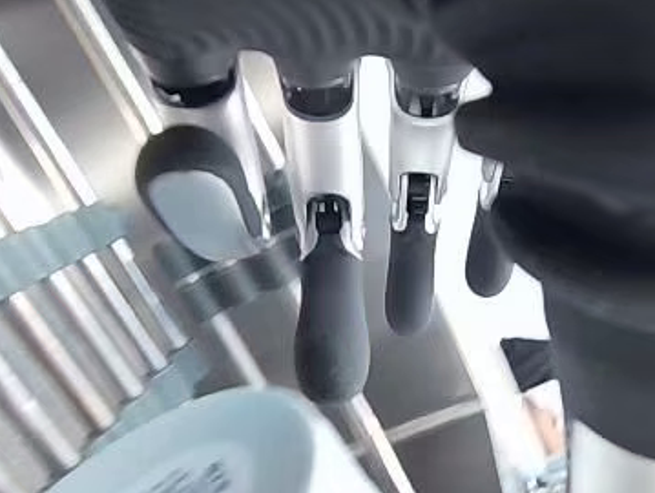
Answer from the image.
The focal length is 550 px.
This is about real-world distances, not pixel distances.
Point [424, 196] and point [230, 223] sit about 5.0 cm from each other.
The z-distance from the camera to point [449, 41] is 6.2 cm.
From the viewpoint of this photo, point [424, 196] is 14.6 cm away.
